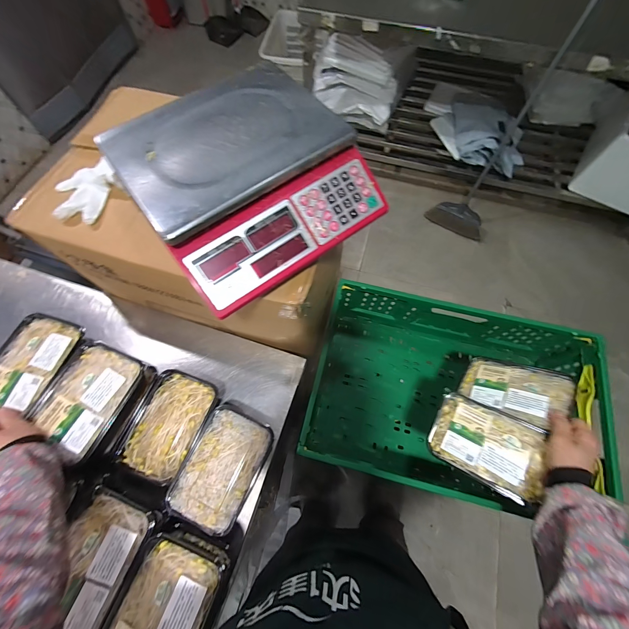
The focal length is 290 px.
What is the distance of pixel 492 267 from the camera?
5.290ft

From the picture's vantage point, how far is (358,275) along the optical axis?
162.7 centimetres

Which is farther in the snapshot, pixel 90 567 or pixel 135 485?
pixel 135 485

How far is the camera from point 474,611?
1.071 m

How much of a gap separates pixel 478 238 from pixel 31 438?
76.55 inches

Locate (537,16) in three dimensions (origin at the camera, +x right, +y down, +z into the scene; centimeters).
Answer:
(97.1, -129.9, 125.2)

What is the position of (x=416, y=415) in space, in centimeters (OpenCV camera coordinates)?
(27.5, 27.0, 77.2)

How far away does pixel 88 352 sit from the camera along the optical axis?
497 millimetres

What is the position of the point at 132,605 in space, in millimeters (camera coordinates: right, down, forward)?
(-237, 380, 376)

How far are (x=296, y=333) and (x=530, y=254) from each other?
5.716 feet

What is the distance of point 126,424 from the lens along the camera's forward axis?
1.686ft

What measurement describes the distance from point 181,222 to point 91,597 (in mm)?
500

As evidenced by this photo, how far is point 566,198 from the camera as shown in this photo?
1.610 meters

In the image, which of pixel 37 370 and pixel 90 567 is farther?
pixel 37 370

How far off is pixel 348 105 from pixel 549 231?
1438mm

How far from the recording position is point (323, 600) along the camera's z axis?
1.006ft

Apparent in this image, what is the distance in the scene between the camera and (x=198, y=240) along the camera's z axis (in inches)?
14.03

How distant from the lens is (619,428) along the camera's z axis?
1434 millimetres

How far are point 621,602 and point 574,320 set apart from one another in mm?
1608

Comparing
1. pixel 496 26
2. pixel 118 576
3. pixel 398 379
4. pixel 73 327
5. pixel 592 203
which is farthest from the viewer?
pixel 592 203

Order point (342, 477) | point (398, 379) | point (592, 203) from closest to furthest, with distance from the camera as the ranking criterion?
1. point (398, 379)
2. point (342, 477)
3. point (592, 203)

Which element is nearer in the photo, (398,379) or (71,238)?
(71,238)

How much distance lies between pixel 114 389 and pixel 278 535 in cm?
88.4
